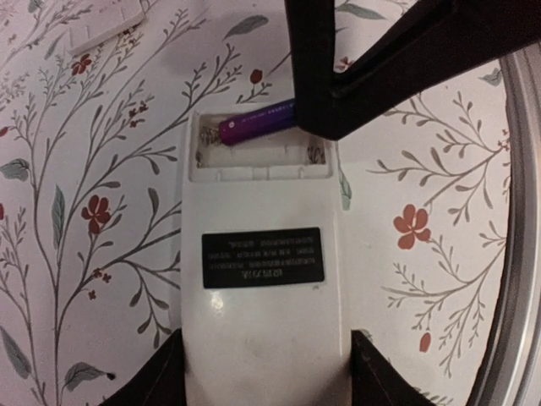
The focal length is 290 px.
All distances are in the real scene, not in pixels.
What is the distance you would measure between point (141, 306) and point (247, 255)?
0.165ft

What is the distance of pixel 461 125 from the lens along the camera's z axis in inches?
4.75

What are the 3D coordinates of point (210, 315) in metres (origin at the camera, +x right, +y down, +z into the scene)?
(-0.017, 0.035, 0.081)

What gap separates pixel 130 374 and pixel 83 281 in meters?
0.04

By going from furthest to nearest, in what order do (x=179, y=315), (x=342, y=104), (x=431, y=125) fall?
(x=431, y=125) → (x=179, y=315) → (x=342, y=104)

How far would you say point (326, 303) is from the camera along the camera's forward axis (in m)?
0.08

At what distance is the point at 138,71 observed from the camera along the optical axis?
12.3 cm

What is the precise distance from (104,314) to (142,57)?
0.397 feet

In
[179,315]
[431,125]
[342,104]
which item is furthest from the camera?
[431,125]

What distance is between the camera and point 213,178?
9.5 centimetres

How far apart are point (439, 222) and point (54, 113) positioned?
0.19 metres

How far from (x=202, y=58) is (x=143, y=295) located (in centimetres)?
10.8

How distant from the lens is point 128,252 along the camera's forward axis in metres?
0.10

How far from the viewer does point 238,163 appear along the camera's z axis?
0.11 meters

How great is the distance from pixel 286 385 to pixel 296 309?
0.080 ft

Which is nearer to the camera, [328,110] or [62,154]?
[328,110]

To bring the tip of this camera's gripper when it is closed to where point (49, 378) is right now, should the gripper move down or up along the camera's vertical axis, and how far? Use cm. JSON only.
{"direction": "down", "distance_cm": 3.0}

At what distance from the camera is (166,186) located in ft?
0.36

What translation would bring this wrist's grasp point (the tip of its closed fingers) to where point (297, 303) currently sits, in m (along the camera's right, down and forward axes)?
(0.008, -0.021, -0.012)

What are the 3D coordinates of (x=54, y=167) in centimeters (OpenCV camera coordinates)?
(-10.1, -1.5, 11.1)

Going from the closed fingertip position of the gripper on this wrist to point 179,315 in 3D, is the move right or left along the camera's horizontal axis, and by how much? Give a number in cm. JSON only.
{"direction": "left", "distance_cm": 3.3}

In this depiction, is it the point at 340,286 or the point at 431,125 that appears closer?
the point at 340,286

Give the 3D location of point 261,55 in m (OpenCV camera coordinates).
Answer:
(-0.003, -0.068, 0.126)

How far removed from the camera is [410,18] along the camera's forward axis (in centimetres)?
7.1

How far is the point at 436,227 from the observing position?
108 mm

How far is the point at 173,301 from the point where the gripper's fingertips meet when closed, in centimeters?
3.9
